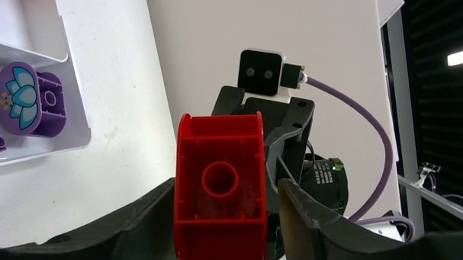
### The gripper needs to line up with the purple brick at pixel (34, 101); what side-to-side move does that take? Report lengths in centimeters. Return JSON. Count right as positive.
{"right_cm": -16.9}

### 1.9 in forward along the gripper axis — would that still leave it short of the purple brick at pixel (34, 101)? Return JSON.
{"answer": true}

